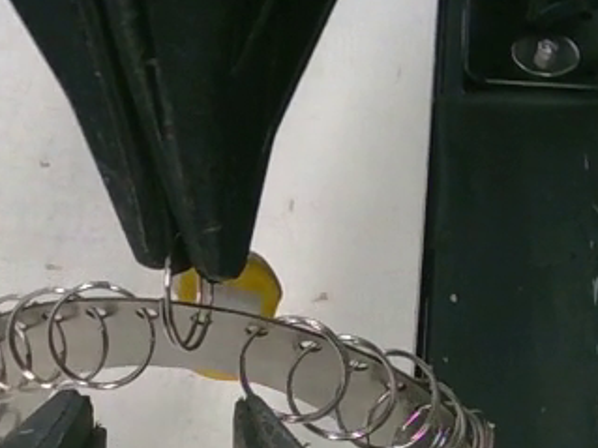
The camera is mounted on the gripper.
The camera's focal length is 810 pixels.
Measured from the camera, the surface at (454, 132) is 38.7 centimetres away.
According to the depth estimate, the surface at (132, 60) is 12.1 centimetres from the camera.
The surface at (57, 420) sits 11.7 centimetres from the camera.
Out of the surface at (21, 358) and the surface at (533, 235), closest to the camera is the surface at (21, 358).
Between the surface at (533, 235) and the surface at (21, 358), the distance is 24.9 centimetres.
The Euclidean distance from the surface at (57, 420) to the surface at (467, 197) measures 27.1 centimetres.
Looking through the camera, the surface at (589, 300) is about 33.0 centimetres away.
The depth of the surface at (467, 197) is 36.3 centimetres.
